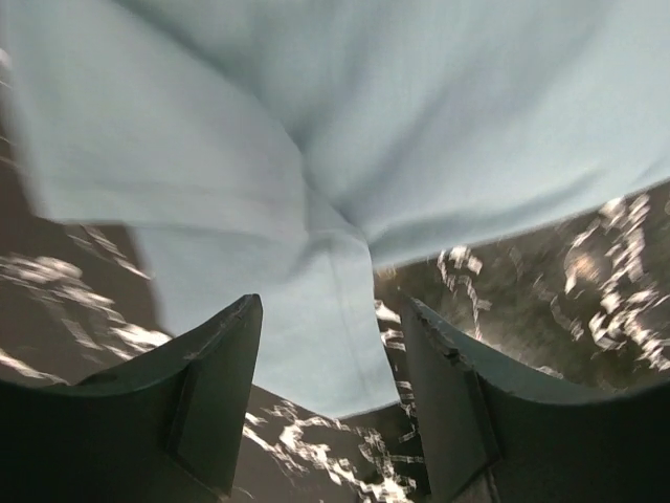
<question>Compare the depth of the point at (x=482, y=143) and the point at (x=627, y=296); which is closer to the camera?</question>
<answer>The point at (x=482, y=143)</answer>
<question>Has the point at (x=211, y=386) got more than 20 centimeters of space between it and the camera?</question>
<answer>No</answer>
<question>From where the camera stands, is the point at (x=568, y=40) or the point at (x=609, y=179) closer?</question>
<answer>The point at (x=568, y=40)</answer>
<question>Say the depth of the point at (x=134, y=160). (in cm)</question>
<answer>23.5 centimeters</answer>
<question>What distance separates the point at (x=321, y=381) from the camera (cm)?</question>
<answer>31.5 centimeters</answer>
